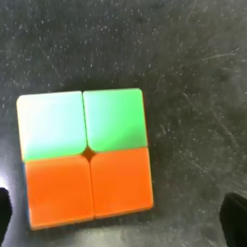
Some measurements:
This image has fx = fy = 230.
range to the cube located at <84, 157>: 9.3 cm
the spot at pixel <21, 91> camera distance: 13.2 cm
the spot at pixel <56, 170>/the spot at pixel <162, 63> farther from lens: the spot at pixel <162, 63>
